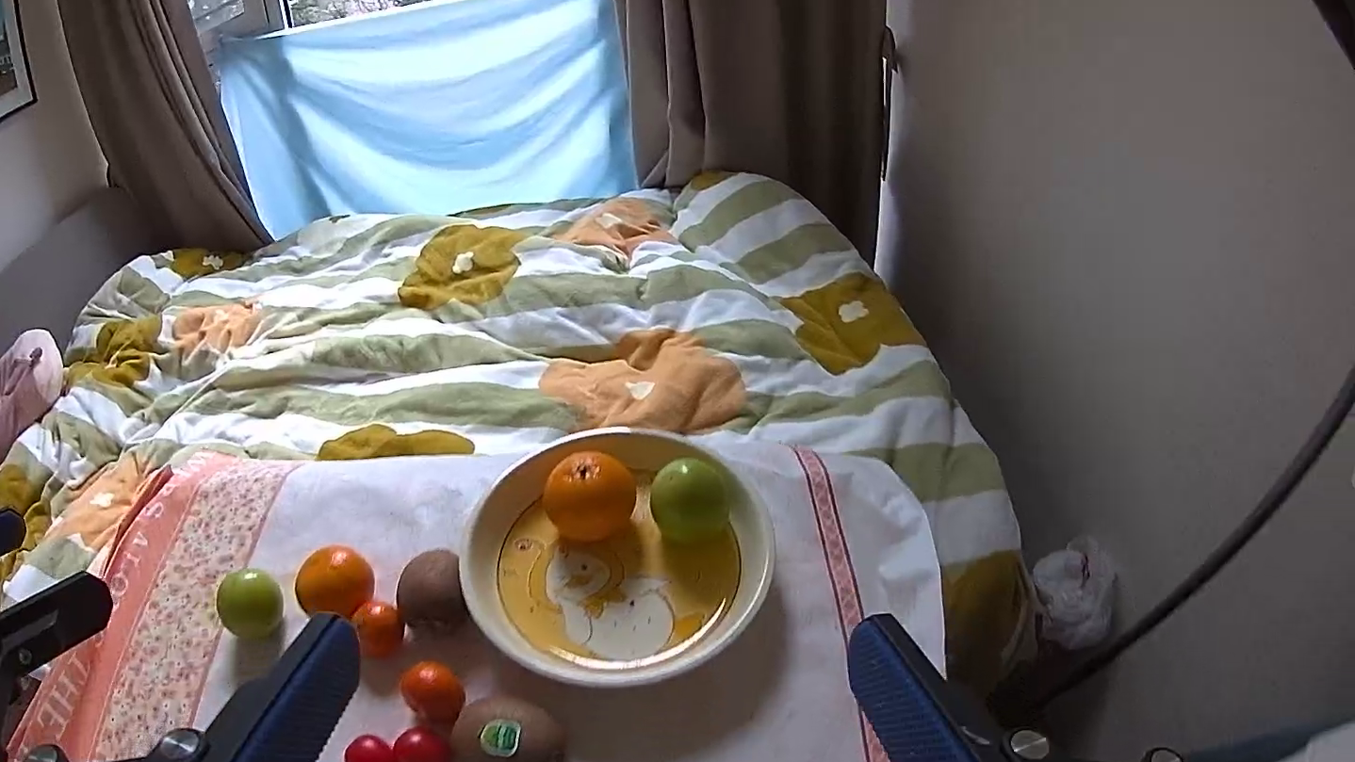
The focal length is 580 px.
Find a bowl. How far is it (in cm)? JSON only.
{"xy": [645, 454], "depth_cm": 42.6}
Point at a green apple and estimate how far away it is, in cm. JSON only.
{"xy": [687, 501], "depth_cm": 35.8}
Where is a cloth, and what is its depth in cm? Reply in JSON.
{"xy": [483, 97], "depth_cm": 128.2}
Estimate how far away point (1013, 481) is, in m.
0.830
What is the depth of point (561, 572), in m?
0.380
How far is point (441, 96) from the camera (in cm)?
127.3
